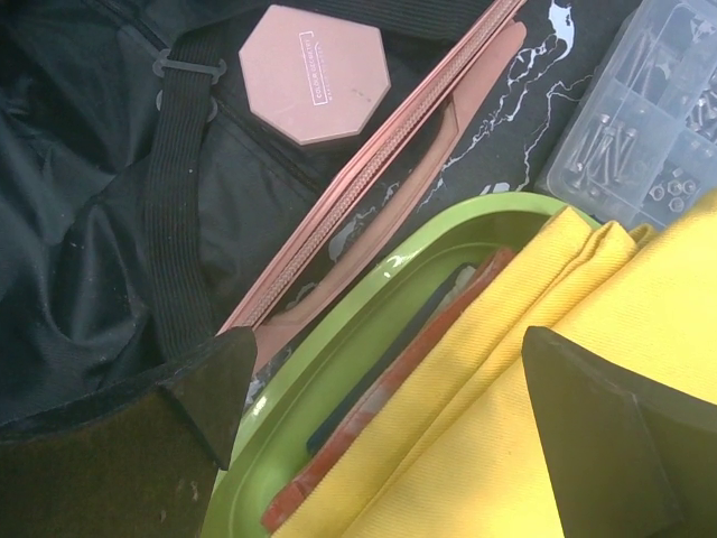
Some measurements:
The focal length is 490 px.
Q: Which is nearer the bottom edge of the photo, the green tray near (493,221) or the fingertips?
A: the fingertips
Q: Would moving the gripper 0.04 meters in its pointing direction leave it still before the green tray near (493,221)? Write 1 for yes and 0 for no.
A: 1
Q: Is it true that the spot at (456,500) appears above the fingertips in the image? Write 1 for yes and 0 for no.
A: 0
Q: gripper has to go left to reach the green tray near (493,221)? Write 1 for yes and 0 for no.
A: 0
